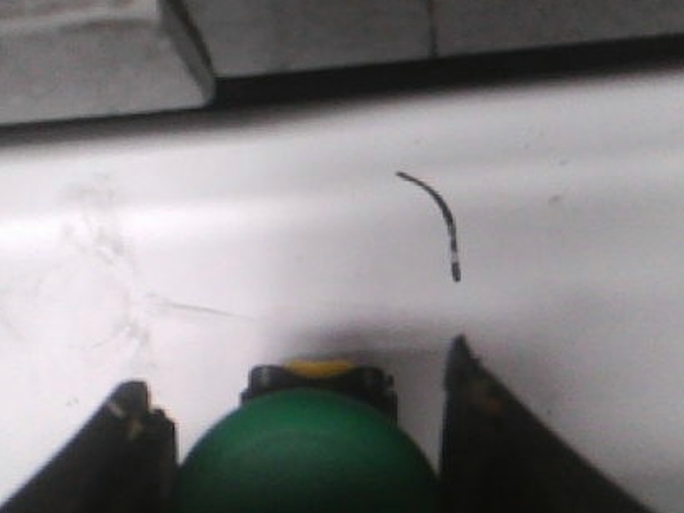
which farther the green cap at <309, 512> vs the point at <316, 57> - the point at <316, 57>
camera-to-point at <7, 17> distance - 9.5 centimeters
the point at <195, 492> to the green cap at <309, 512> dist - 1.4 centimeters
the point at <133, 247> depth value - 18.7 centimeters
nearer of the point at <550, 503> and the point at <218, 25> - the point at <550, 503>
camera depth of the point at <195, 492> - 9.9 centimeters
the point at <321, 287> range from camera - 18.6 centimeters
